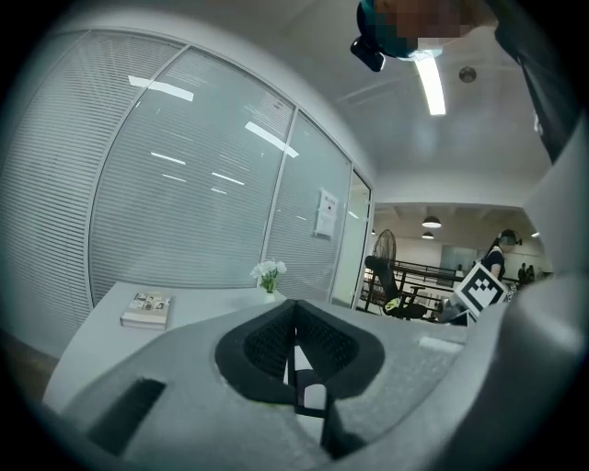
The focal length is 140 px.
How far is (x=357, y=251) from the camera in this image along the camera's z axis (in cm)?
224.5

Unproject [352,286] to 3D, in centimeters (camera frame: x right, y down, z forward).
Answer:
(99.2, 92.9, 224.5)

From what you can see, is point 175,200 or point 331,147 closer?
point 175,200

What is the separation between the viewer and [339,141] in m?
1.577

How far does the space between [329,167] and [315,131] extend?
17.07 inches

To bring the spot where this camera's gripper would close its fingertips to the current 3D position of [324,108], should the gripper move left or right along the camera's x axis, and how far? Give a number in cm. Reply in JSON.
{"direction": "right", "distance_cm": 35.2}

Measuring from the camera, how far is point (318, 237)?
142.9 cm

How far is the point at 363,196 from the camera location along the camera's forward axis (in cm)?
225.6

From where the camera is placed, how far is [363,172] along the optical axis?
6.904ft

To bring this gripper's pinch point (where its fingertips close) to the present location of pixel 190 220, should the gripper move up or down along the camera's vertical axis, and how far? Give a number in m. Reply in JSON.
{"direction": "up", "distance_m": 0.127}

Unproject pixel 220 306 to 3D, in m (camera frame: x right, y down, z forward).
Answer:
(-0.374, 0.367, 0.599)

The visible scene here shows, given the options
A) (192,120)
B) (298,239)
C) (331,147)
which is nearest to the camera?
(192,120)

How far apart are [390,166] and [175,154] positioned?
3339 millimetres

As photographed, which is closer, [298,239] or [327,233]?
[298,239]

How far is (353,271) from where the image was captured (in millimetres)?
2220

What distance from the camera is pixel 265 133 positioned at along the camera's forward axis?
905 mm

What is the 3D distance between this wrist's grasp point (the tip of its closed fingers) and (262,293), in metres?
0.876

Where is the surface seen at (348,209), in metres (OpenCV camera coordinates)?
(0.713, -0.327, 1.783)

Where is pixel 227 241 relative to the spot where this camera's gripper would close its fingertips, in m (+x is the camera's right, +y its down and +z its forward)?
(-0.431, -0.004, 0.711)

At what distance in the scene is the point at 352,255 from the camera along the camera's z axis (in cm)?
212.1

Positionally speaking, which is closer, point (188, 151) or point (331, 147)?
point (188, 151)

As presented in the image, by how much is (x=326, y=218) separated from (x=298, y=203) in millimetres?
427

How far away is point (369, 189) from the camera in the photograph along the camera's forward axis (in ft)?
7.971

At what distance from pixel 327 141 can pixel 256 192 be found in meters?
1.127

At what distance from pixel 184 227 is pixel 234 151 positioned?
1.840 feet

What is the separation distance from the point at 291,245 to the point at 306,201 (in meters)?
0.434

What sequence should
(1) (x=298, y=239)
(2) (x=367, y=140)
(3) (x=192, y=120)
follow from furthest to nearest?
(2) (x=367, y=140), (1) (x=298, y=239), (3) (x=192, y=120)
